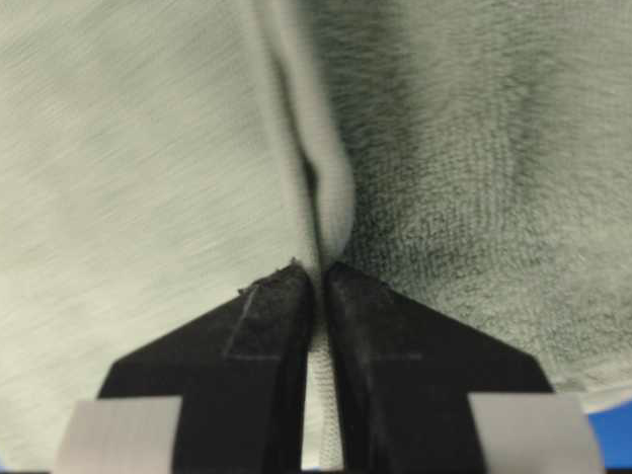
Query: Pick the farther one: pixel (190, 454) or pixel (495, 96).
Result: Looks like pixel (495, 96).
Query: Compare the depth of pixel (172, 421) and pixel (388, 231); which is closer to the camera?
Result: Looks like pixel (172, 421).
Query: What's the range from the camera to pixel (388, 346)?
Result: It's about 3.7 inches away.
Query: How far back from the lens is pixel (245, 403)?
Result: It's roughly 3.1 inches from the lens.
